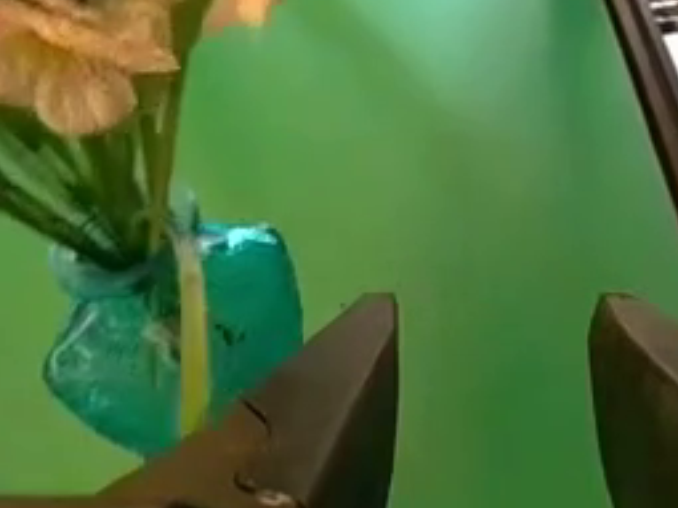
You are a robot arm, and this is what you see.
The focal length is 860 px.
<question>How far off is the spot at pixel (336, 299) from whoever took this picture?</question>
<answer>about 38.7 centimeters</answer>
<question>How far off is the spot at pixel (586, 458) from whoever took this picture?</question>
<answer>about 31.7 centimeters</answer>
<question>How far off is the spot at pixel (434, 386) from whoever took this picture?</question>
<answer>about 34.9 centimeters</answer>
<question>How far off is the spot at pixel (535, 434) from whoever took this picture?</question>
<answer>about 32.7 centimeters</answer>
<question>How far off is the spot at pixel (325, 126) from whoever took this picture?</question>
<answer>about 46.1 centimeters</answer>
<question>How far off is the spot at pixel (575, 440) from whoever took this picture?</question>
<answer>about 32.2 centimeters</answer>
